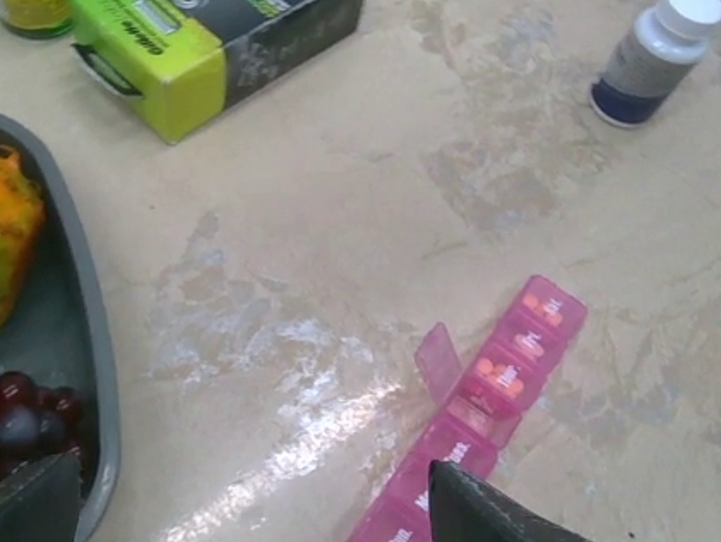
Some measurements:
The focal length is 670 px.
(1) I'm aiming for the grey fruit tray at (55, 338): left or right from here?
Solution: left
(2) I'm aiming for the bottle at (667, 42): left or right from here?
Solution: right
(3) What's the distance from my viewpoint to the grey fruit tray at (55, 338)?
Solution: approx. 36.2 centimeters
(4) Would a 70 centimeters advance of the TCP along its approach vector fall short of the bottle at (667, 42)? (yes/no)
Solution: no
